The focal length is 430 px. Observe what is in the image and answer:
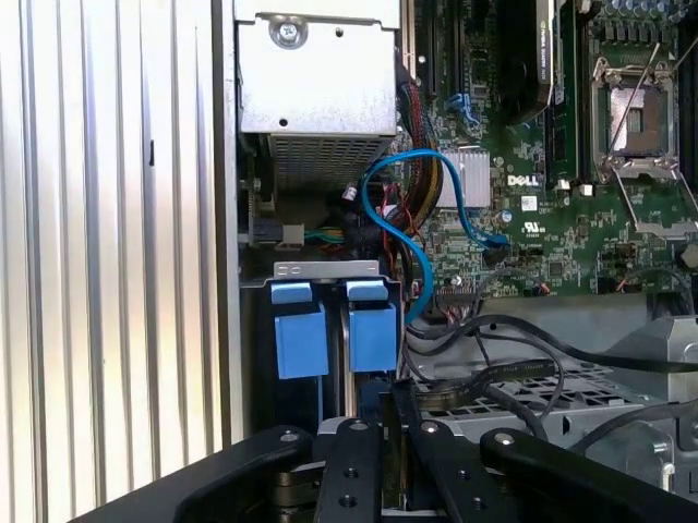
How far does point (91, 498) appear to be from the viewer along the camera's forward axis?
306 millimetres

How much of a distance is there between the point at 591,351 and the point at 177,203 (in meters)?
0.354

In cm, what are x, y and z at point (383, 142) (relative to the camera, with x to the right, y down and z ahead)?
(1.5, -5.3, 18.1)

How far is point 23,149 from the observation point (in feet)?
0.971

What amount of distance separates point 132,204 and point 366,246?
0.177 metres

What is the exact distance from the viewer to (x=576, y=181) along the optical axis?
329 millimetres

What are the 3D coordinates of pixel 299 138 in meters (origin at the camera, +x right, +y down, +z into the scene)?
(-0.020, -0.052, 0.175)

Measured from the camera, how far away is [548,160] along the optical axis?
33.7 centimetres

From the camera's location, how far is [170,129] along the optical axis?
315mm

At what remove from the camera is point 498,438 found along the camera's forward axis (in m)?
0.112

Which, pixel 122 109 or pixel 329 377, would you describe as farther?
pixel 122 109

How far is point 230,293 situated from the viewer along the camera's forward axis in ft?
0.538

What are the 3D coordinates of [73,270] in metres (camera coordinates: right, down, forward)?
(-0.194, 0.002, 0.302)

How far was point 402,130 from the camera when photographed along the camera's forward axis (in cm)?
27.5

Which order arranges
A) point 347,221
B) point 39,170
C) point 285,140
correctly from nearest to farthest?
point 285,140 → point 347,221 → point 39,170

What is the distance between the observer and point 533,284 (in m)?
0.341

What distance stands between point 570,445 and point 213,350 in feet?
0.808

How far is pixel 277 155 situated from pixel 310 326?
0.269 feet

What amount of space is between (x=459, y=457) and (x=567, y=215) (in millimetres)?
301

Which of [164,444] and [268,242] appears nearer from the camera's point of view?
[268,242]

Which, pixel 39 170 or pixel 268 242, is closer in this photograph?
pixel 268 242

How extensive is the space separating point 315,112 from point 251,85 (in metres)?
0.026

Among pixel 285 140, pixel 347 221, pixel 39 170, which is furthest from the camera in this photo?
pixel 39 170
